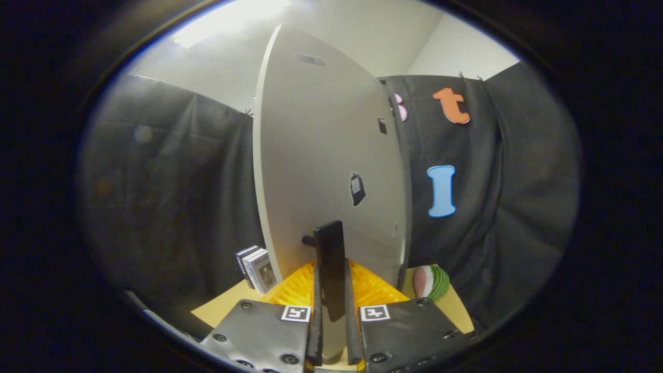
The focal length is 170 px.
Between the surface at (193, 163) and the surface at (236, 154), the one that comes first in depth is the surface at (193, 163).
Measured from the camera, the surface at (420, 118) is 77.3 cm away.
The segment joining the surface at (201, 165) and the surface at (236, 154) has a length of 27.6 cm.
